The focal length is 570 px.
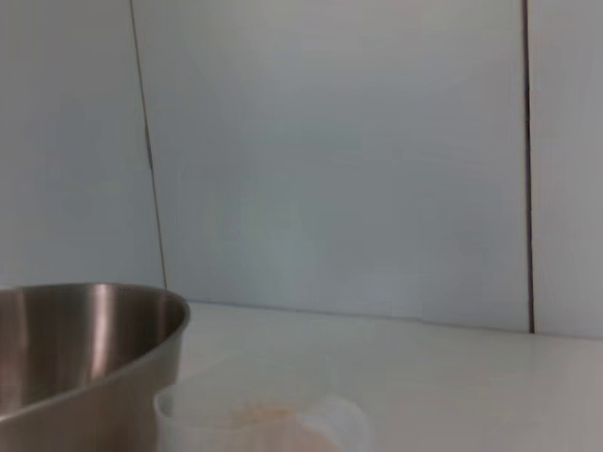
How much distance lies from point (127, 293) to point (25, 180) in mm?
484

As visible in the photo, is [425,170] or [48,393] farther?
[425,170]

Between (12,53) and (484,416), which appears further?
(12,53)

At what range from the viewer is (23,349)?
37.1 cm

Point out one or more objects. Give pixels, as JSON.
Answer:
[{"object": "cup", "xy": [264, 419]}]

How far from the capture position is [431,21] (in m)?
0.497

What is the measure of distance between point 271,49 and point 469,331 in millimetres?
334

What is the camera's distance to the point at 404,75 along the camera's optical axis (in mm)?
516

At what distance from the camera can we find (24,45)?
0.719 meters

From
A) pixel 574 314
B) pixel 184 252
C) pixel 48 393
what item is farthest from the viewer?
pixel 184 252

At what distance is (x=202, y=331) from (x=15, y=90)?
0.418 metres

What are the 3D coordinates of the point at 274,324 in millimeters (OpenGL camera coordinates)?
(-35, -101, -592)

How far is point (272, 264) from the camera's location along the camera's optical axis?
61.9 centimetres

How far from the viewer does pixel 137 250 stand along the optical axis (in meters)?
0.701

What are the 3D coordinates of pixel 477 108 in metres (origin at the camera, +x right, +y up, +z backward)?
(0.146, 0.102, -0.494)

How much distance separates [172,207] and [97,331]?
1.000 feet

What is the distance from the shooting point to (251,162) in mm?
605

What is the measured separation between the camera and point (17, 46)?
72.4cm
